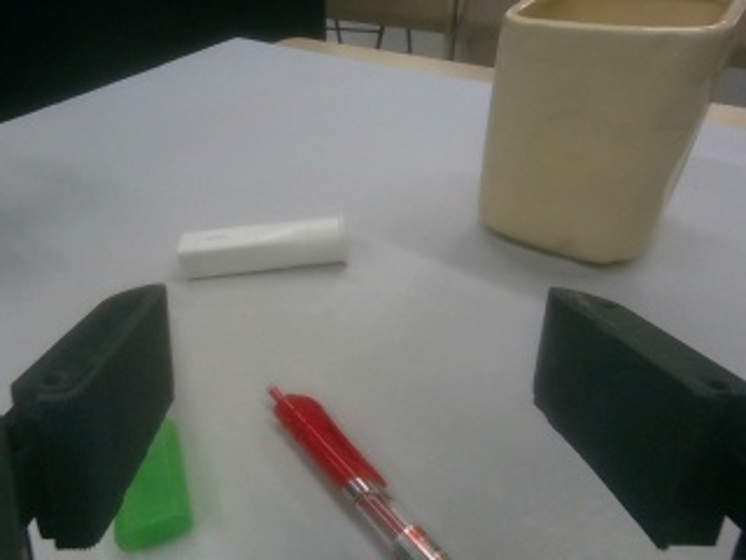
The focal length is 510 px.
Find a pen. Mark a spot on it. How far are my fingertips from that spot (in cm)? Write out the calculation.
Where the fingertips would meet: pixel (347, 309), depth: about 11.2 cm
Pen: pixel (357, 479), depth: about 16.9 cm
Ahead = object depth - fingertip depth = 16.9 - 11.2 = 5.7 cm
Right of the fingertips: about 0.8 cm
Down from the fingertips: about 6.0 cm
Total distance = sqrt(ahead^2 + right^2 + down^2) = sqrt(5.7^2 + 0.8^2 + 6.0^2) = 8.3 cm
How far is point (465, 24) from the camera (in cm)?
157.2
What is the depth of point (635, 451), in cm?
7.4
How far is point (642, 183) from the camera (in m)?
0.218
